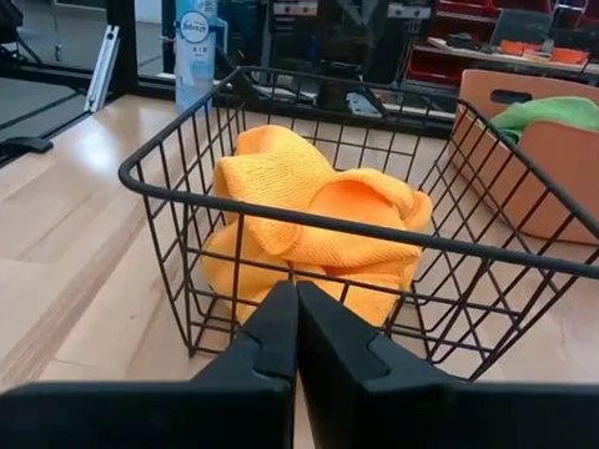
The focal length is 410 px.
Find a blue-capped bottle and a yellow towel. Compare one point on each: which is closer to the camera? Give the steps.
Blue-capped bottle: at (200, 44), depth ≈ 57.4 cm
Yellow towel: at (280, 175), depth ≈ 25.6 cm
Comparison: 25.6 < 57.4
Closer to the camera: yellow towel
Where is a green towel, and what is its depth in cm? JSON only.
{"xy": [574, 111], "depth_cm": 48.9}
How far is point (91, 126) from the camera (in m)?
0.548
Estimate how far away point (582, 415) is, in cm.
3.6
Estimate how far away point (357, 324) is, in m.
0.078
